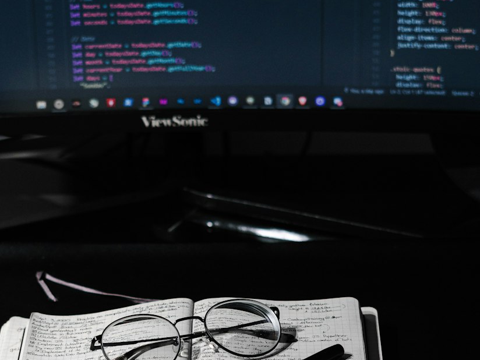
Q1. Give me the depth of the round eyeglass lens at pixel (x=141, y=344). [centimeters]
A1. Roughly 92.5 centimeters

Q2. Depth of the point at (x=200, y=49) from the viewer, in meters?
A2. Roughly 1.069 meters

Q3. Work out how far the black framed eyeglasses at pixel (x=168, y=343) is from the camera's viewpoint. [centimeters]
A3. Roughly 92.3 centimeters

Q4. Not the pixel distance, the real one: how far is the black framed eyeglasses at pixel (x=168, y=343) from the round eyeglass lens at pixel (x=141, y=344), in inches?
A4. Roughly 0.8 inches

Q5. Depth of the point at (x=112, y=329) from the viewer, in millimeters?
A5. Roughly 955 millimeters

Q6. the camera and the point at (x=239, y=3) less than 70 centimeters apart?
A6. No

